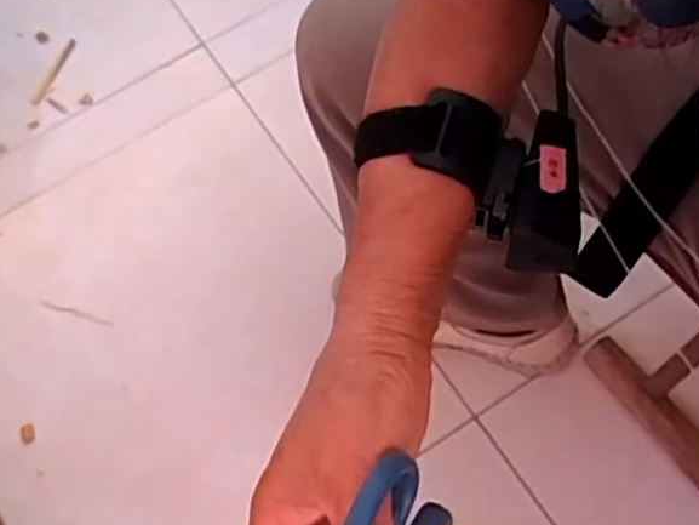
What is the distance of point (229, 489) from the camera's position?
797 mm

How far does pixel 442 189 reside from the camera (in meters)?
0.330

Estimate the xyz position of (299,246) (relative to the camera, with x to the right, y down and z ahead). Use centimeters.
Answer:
(-5.5, -1.8, 86.4)

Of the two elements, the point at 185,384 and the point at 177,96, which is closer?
the point at 185,384

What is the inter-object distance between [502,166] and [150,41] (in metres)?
0.766

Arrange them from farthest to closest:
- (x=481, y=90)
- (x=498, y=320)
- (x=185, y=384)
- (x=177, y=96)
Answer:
(x=177, y=96) > (x=185, y=384) > (x=498, y=320) > (x=481, y=90)

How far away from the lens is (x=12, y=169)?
3.163 ft

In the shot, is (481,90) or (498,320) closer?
(481,90)

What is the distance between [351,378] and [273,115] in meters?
0.672

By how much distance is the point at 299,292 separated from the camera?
85.1 cm

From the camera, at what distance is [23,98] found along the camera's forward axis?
3.334 feet

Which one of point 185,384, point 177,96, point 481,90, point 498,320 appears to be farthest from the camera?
point 177,96

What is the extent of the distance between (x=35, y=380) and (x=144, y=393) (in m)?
0.113

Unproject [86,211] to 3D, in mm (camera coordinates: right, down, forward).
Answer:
(-297, -58, 906)

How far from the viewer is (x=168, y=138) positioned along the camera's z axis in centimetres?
94.0

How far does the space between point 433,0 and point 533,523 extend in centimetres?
54.6

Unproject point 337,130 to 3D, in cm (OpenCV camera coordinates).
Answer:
(-0.9, -8.6, 52.7)

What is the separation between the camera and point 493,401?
78.3 centimetres

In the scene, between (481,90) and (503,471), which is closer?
(481,90)

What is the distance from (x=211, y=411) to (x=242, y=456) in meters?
0.056

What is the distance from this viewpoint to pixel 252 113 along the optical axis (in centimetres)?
93.8

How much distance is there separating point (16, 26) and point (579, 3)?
90.3 cm

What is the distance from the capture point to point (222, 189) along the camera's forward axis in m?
0.894
